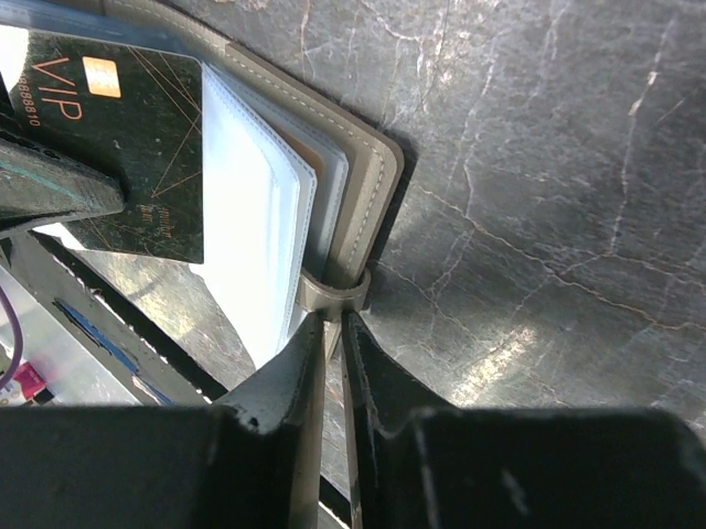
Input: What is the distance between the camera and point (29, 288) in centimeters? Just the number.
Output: 40.8
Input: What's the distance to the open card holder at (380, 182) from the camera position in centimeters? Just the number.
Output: 11.5
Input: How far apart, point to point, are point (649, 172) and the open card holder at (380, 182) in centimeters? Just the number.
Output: 5.5
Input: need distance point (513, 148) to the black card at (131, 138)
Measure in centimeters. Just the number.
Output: 11.3
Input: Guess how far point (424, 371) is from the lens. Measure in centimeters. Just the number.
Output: 15.3
